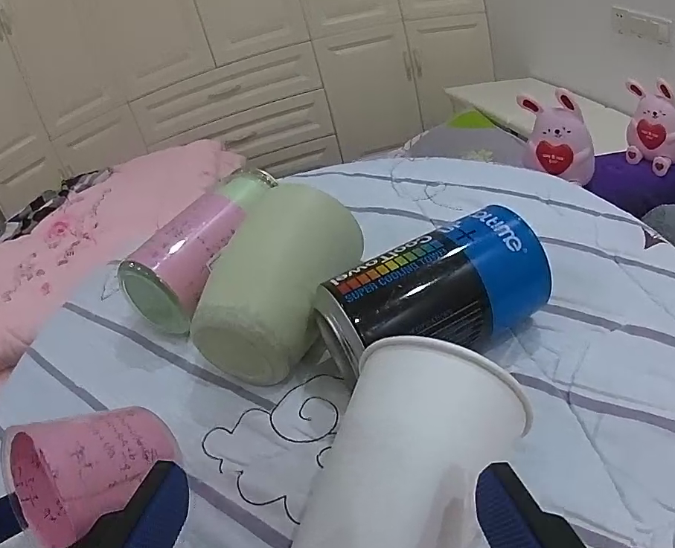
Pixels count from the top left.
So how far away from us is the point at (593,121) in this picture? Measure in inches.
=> 45.6
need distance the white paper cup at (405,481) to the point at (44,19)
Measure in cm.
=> 212.3
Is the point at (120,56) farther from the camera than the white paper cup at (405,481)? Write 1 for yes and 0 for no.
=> 1
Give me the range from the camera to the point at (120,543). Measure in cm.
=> 6.9
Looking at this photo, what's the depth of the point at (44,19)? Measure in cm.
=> 140.8
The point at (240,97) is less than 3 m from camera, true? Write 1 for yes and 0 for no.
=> 1
